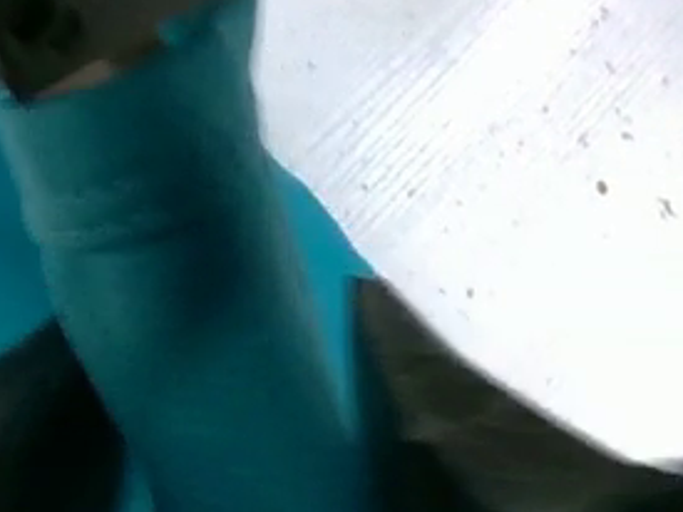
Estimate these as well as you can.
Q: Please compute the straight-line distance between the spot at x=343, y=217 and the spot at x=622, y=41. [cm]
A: 14.3 centimetres
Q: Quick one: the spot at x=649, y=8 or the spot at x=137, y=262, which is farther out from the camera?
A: the spot at x=649, y=8
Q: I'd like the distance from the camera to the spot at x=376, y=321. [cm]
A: 11.8 centimetres
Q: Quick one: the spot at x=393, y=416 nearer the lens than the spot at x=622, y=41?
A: yep
